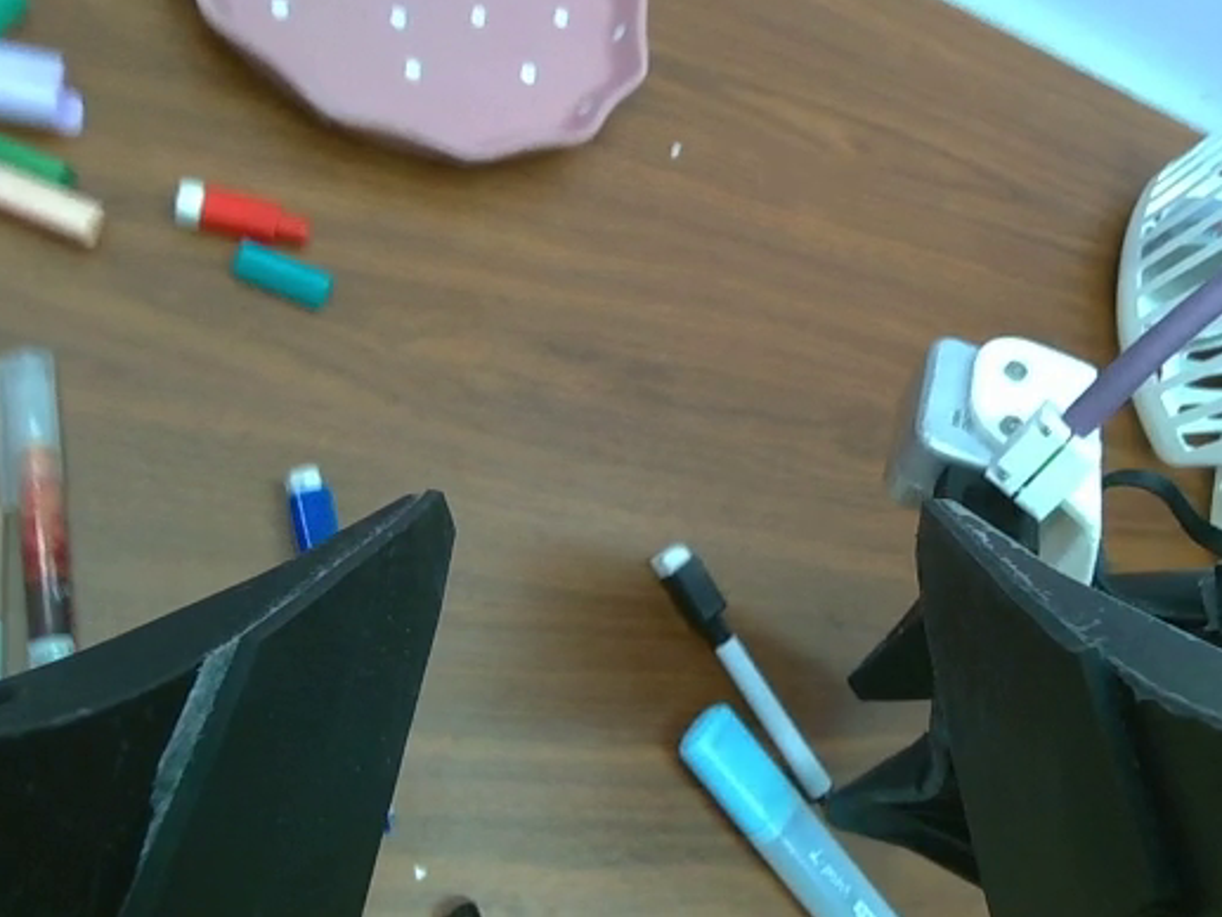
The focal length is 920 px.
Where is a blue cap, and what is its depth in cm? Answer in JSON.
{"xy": [724, 755], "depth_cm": 31.5}
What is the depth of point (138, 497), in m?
0.271
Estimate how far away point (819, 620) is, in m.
0.376
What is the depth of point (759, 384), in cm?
40.9
